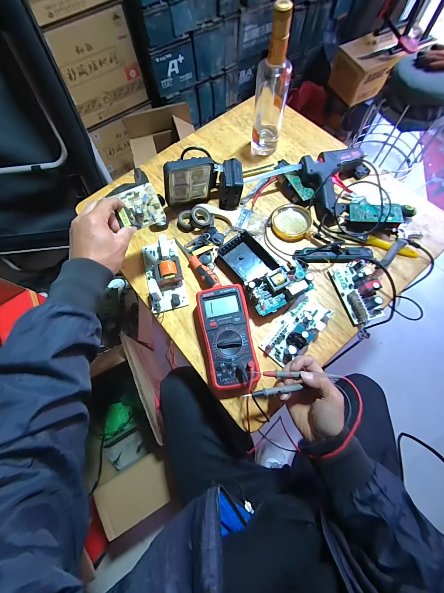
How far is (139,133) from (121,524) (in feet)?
4.482

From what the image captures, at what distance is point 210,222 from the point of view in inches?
22.63

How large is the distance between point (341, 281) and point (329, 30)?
1586 mm

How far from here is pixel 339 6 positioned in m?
1.201

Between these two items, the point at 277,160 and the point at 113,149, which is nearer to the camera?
the point at 277,160

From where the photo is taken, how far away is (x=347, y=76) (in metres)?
1.161

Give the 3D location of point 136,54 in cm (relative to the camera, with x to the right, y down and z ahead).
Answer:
(-33.5, -94.9, 95.9)

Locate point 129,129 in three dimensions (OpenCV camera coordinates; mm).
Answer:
(-404, -731, 1069)

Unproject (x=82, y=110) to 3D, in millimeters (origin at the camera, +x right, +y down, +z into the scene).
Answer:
(-572, -760, 999)

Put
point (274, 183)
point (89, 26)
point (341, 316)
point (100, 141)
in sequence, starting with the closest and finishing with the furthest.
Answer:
1. point (341, 316)
2. point (274, 183)
3. point (89, 26)
4. point (100, 141)

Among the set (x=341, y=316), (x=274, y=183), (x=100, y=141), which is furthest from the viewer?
(x=100, y=141)

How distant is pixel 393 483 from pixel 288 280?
1.104ft

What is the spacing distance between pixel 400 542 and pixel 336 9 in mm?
1989

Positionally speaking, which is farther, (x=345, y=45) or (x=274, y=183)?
(x=345, y=45)

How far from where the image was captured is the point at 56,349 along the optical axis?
0.277 m

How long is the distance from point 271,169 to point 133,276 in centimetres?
42.9

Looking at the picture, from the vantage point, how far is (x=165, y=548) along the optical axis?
0.729 feet

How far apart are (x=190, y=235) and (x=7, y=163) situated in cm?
65.3

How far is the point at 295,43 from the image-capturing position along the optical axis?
4.108ft

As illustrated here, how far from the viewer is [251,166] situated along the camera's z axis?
633 mm

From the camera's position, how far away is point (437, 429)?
0.975 meters

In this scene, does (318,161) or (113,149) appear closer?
(318,161)

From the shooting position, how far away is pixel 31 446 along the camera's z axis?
0.245m
